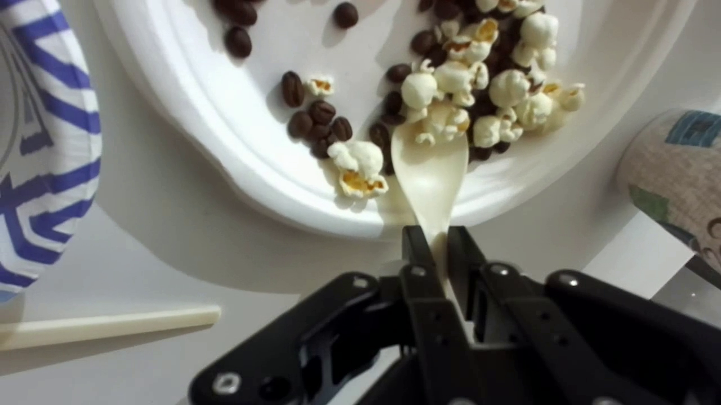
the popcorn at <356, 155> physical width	18 millimetres
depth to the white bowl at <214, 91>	141 millimetres
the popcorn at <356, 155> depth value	171 millimetres
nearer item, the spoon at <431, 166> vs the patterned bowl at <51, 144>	the patterned bowl
